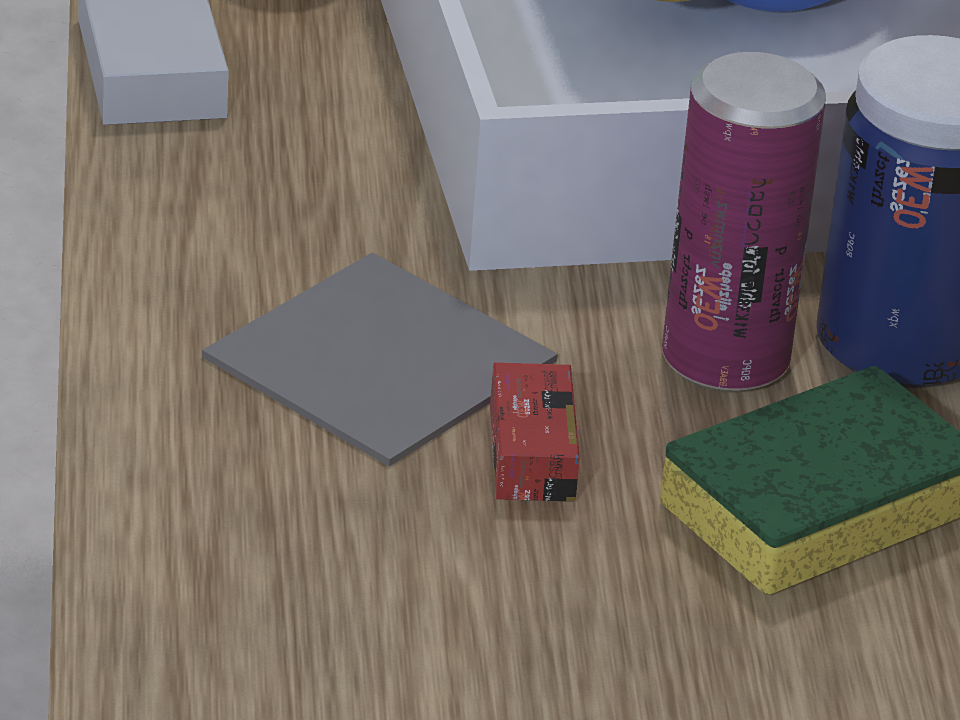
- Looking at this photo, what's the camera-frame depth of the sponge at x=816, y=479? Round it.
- approximately 5 ft
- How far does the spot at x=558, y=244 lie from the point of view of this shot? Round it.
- approximately 5 ft
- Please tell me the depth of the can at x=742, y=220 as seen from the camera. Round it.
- approximately 5 ft
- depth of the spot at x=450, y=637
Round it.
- approximately 5 ft
